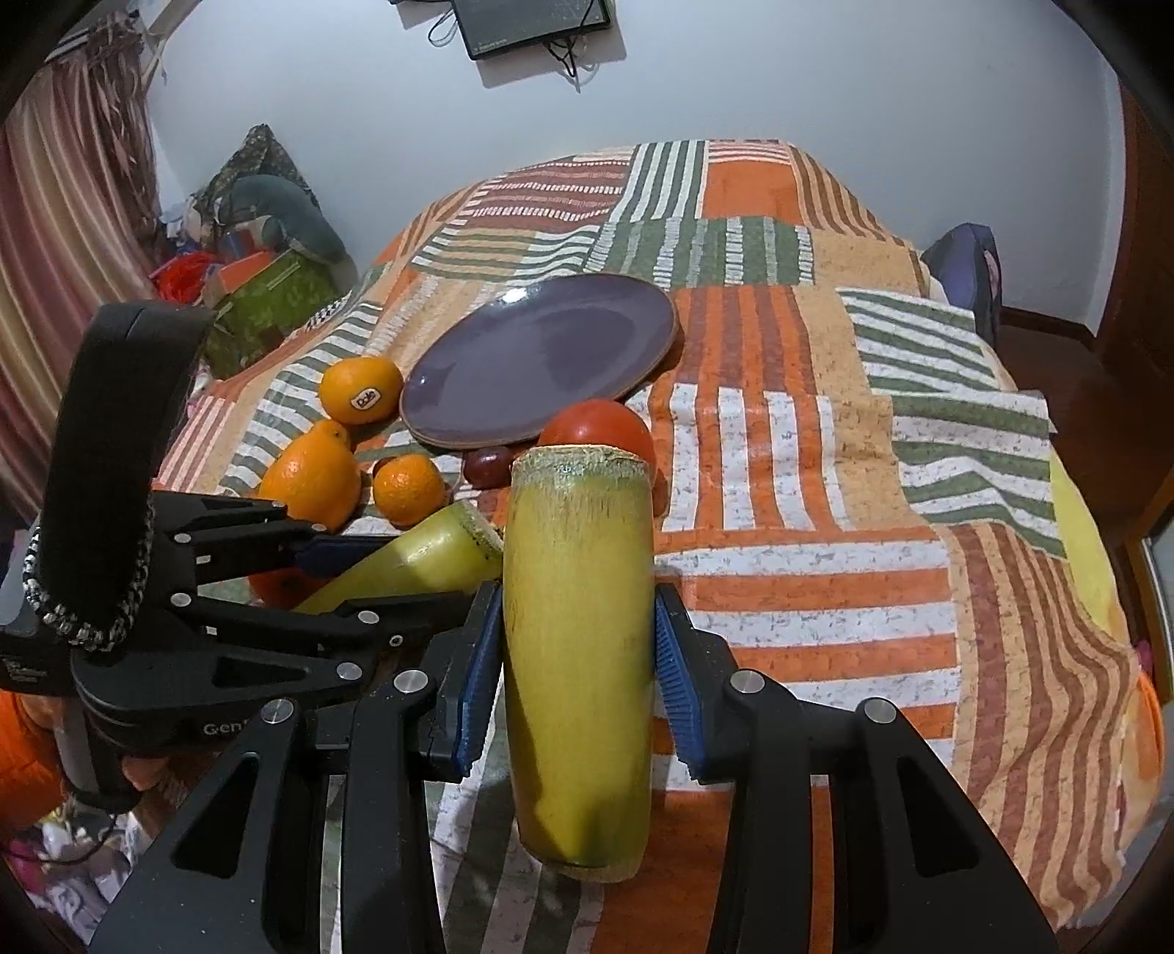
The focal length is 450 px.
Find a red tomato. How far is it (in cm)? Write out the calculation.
Pixel: (593, 422)
Opposite edges: (554, 417), (653, 444)
Size in pixels = √((653 − 554)² + (444 − 417)²) = 103 px
Actual size ≈ 4.1 cm
Depth = focal length × actual size / size in pixels = 450 × 4.1 / 103 = 17.9 cm
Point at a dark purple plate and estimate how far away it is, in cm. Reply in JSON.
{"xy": [548, 346], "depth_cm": 29.9}
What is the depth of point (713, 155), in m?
0.484
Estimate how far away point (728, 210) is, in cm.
39.9
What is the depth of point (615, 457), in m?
0.107
